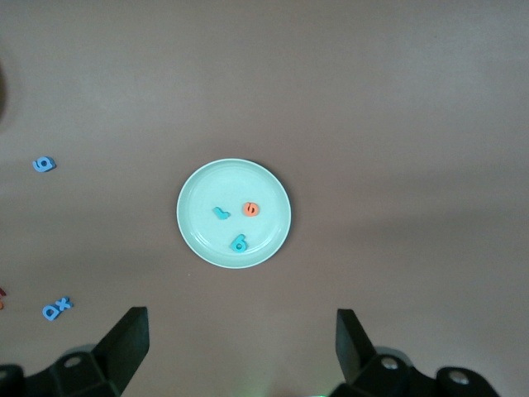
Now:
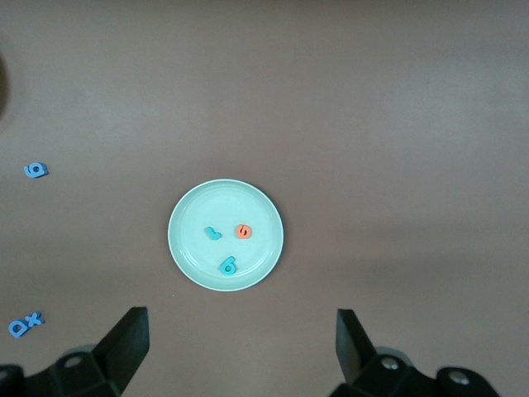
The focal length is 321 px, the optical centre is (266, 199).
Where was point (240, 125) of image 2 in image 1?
[239, 101]
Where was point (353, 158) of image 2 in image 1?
[358, 126]
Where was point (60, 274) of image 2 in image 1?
[81, 261]
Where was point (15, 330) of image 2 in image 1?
[48, 314]
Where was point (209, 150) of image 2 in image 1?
[209, 130]
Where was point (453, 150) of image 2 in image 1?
[465, 108]
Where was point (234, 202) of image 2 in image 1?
[239, 180]
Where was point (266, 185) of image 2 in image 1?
[270, 161]
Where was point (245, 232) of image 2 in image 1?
[252, 210]
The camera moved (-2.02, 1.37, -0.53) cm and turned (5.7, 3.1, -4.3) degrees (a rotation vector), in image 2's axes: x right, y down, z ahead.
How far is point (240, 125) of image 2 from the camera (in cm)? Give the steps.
Match in image 1: (239, 101)
Lens distortion: small
Without the rotation = (239, 101) rotated by (-5.7, -3.1, 4.3) degrees = (228, 132)
Parallax in x = 228 - 240 = -12 px
Pixels from centre = 228 - 266 = -38 px
Depth = (focal length * move right - pixels from centre * move ahead) / parallax = (321 * (-2.02) - (-38) * (-0.53)) / (-12) = (-648.42 - 20.14) / (-12) = -668.56 / (-12) = 55.7 cm
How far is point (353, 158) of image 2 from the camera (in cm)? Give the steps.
Match in image 1: (358, 126)
Lens distortion: small
Without the rotation = (358, 126) rotated by (-5.7, -3.1, 4.3) degrees = (342, 166)
Parallax in x = 342 - 353 = -11 px
Pixels from centre = 342 - 266 = 76 px
Depth = (focal length * move right - pixels from centre * move ahead) / parallax = (321 * (-2.02) - 76 * (-0.53)) / (-11) = (-648.42 - (-40.28)) / (-11) = -608.14 / (-11) = 55.3 cm
